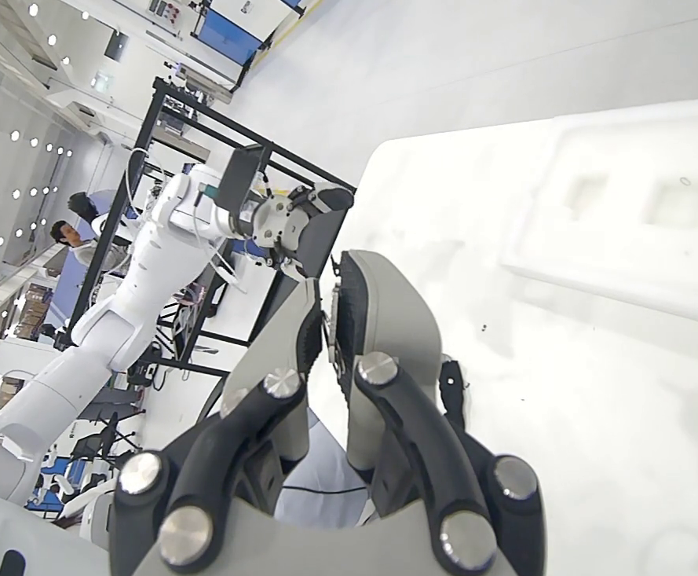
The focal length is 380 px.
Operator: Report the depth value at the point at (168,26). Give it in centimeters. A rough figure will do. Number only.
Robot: 432
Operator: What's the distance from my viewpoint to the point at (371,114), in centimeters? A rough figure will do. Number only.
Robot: 222
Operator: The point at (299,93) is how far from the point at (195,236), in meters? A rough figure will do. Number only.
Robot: 3.49
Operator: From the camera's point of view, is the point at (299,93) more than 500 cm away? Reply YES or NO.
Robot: NO.
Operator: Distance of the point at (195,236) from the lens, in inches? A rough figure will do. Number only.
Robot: 22
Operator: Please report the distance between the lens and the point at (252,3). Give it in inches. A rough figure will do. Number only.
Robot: 170
